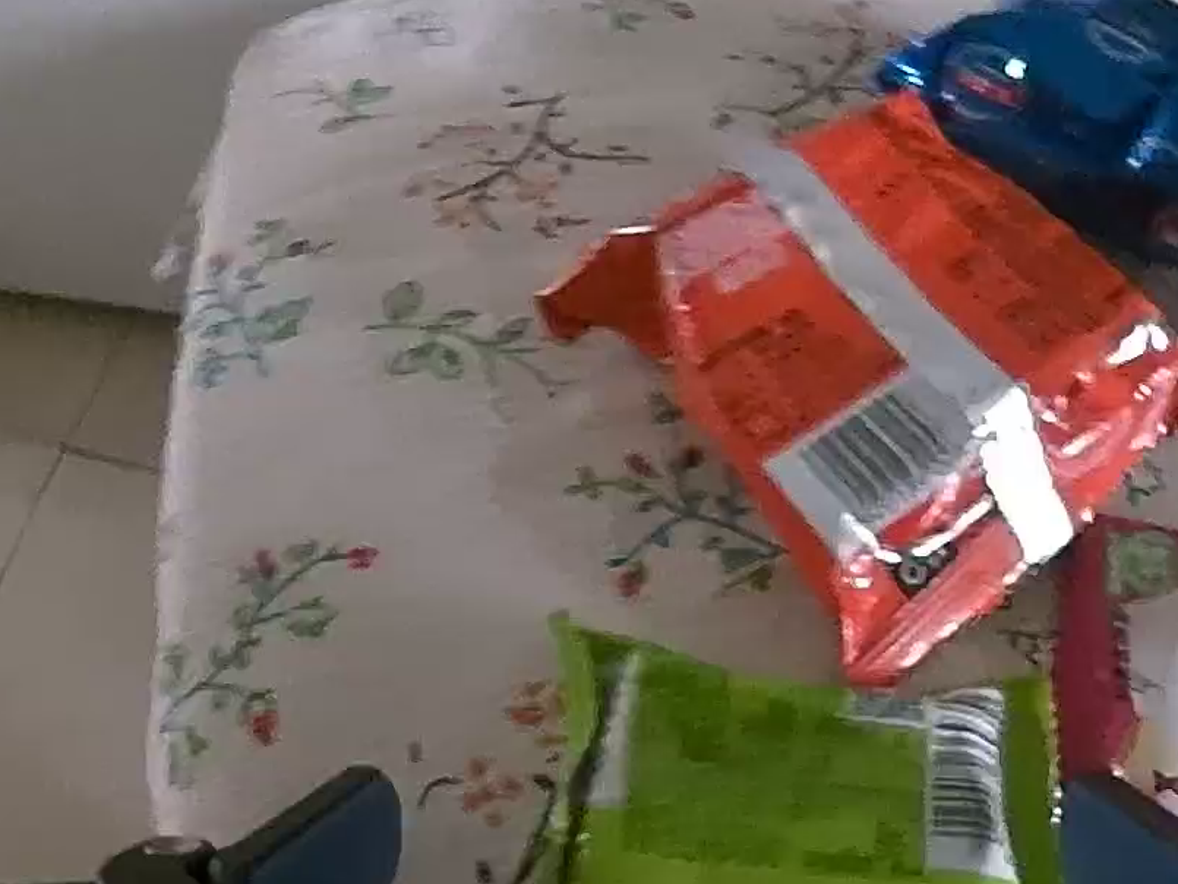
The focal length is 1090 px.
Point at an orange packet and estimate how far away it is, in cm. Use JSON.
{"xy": [928, 382], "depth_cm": 17.5}
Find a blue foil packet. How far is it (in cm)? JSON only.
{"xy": [1107, 98], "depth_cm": 20.8}
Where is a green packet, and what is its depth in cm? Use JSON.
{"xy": [782, 878], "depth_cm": 14.6}
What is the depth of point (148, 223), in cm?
45.1
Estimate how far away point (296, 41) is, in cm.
26.2
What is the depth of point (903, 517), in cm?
17.0
